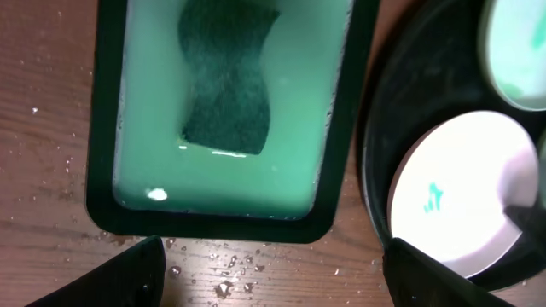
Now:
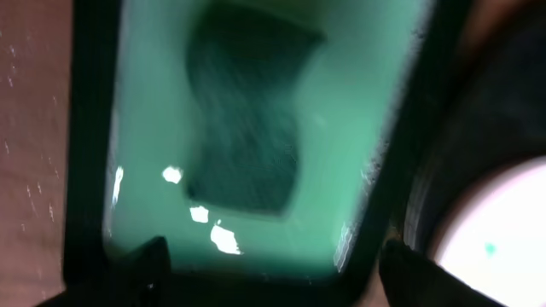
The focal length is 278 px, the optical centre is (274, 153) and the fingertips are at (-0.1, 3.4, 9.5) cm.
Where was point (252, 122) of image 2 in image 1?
[231, 77]
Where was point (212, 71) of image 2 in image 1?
[198, 39]
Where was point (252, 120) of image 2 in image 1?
[231, 76]
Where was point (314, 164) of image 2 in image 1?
[281, 114]
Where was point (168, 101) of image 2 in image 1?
[165, 64]
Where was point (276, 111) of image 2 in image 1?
[248, 70]
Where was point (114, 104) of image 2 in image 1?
[123, 71]
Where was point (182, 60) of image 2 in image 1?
[175, 33]
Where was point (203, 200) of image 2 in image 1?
[194, 142]
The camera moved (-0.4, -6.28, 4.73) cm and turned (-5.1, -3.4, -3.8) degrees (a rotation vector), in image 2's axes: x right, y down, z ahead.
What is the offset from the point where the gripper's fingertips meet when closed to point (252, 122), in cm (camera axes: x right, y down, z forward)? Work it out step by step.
In image 1: (231, 77)
Lens distortion: small
Without the rotation = (231, 77) rotated by (5.1, 3.4, 3.8) degrees = (253, 48)
Shift in y = 48 - 122 = -74 px
Pixels from centre = 48 - 153 = -105 px
Depth = (focal length * move down - pixels from centre * move ahead) / shift = (278 * (-6.28) - (-105) * 4.73) / (-74) = (-1745.84 - (-496.65)) / (-74) = -1249.19 / (-74) = 16.9 cm
Right of the camera = (x - centre x) * depth / focal length = (252 - 274) * 16.9 / 278 = -1.3 cm
Down from the camera = (y - centre y) * depth / focal length = (122 - 153) * 16.9 / 278 = -1.9 cm
Offset = (right, down, depth) - fingertips = (-1.3, -1.9, 16.9) - (-0.1, 3.4, 9.5) = (-1.2, -5.3, 7.4) cm
Would closing now pinch that exact spot? no
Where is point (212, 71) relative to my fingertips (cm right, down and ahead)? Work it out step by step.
In image 1: (198, 39)
Lens distortion: small
Without the rotation = (198, 39) rotated by (5.1, 3.4, 3.8) degrees = (221, 6)
Shift in y = 6 - 71 = -65 px
Pixels from centre = 6 - 153 = -147 px
Depth = (focal length * move down - pixels from centre * move ahead) / shift = (278 * (-6.28) - (-147) * 4.73) / (-65) = (-1745.84 - (-695.31)) / (-65) = -1050.53 / (-65) = 16.2 cm
Right of the camera = (x - centre x) * depth / focal length = (212 - 274) * 16.2 / 278 = -3.6 cm
Down from the camera = (y - centre y) * depth / focal length = (71 - 153) * 16.2 / 278 = -4.8 cm
Offset = (right, down, depth) - fingertips = (-3.6, -4.8, 16.2) - (-0.1, 3.4, 9.5) = (-3.5, -8.2, 6.7) cm
Would closing now pinch that exact spot? no
